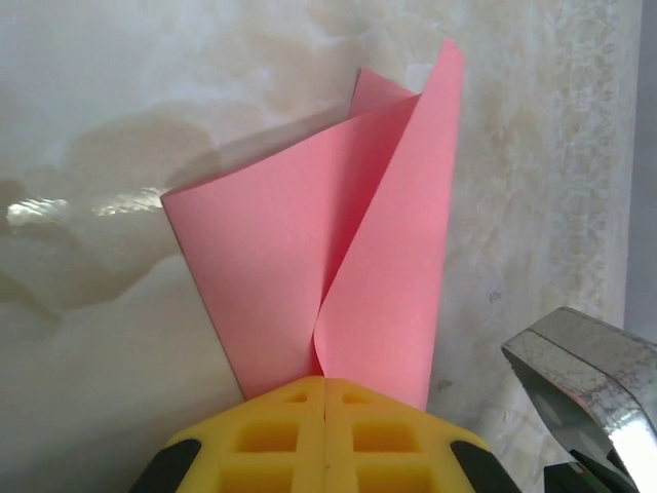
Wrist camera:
- What's the range from the camera to the spot at 316,165?
A: 8.6 cm
B: 6.0 cm
- A: 8.6 cm
- distance from camera to the spot at 140,307?
A: 6.7 cm
B: 10.0 cm
- A: 6.7 cm
- How far off is the spot at 424,206 from the spot at 120,26?
A: 7.7 cm
B: 14.0 cm
C: 4.2 cm
D: 2.3 cm
- A: 7.7 cm
- camera to the spot at 466,102 distance pls
A: 14.9 cm
B: 9.2 cm
- A: 14.9 cm
- distance camera the spot at 203,304
A: 3.7 cm
B: 7.6 cm
C: 1.8 cm
- B: 7.6 cm
- Tell me: the spot at 424,206 or the spot at 347,446, which is nearer the camera?
A: the spot at 424,206
B: the spot at 347,446
- B: the spot at 347,446
